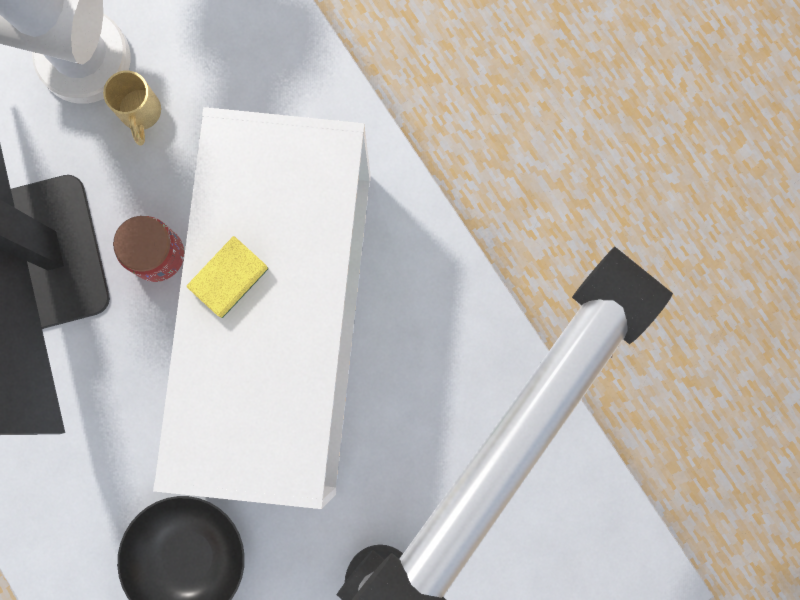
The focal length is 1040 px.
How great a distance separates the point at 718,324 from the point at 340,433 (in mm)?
1134

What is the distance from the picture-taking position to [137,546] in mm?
1497

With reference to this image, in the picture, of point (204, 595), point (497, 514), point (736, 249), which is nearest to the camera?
point (497, 514)

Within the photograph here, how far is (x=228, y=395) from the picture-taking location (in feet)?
4.175

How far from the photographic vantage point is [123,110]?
1594 millimetres

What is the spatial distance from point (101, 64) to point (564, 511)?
96.1 cm

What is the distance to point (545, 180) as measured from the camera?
2360mm

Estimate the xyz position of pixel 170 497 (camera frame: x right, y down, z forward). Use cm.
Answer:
(-32.6, 28.1, 148.0)

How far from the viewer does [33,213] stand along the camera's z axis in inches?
61.74

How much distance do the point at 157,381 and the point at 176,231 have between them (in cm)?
22.8

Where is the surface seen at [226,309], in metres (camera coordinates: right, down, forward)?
(-0.211, 0.012, 1.264)

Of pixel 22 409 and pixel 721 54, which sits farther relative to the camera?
pixel 721 54

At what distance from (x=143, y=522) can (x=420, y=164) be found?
2.189 feet

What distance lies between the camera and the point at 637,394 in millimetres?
2300

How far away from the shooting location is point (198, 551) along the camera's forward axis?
1.512 meters

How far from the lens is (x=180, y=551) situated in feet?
4.960

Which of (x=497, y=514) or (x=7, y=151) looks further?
(x=7, y=151)
